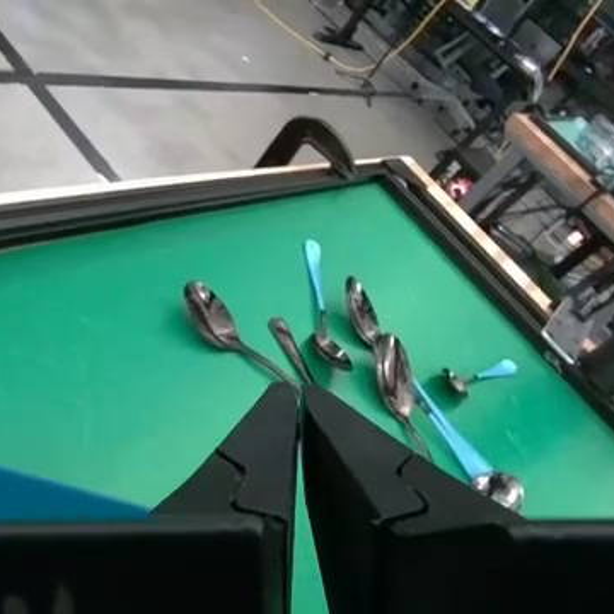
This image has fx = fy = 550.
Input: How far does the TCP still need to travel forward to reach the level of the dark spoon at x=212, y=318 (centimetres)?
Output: Approximately 25.1 cm
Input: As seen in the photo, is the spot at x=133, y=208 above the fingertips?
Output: Yes
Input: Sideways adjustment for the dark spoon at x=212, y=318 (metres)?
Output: Left 0.034 m
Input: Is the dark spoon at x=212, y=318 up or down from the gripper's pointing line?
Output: Down
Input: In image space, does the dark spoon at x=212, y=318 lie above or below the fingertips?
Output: Above
